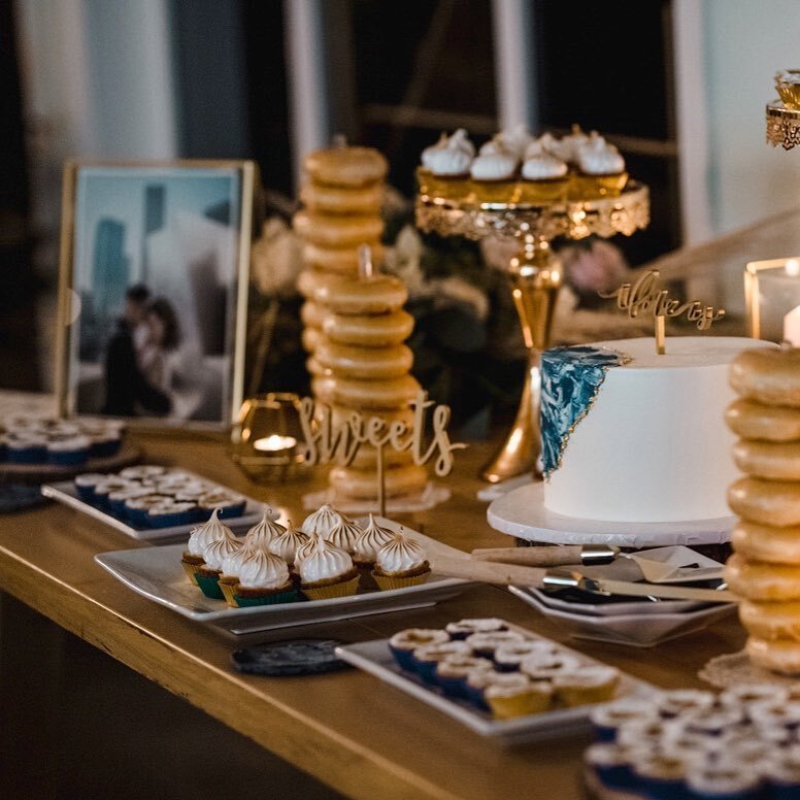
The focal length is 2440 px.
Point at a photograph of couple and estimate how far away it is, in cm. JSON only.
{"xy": [155, 293], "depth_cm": 271.2}
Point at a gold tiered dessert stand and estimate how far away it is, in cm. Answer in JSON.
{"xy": [532, 281], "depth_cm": 237.4}
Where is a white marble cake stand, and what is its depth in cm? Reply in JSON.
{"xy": [576, 530], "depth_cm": 201.4}
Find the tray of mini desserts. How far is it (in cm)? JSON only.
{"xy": [286, 572], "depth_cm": 192.8}
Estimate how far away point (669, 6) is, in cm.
256.5
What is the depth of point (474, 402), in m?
2.626
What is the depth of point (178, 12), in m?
3.544
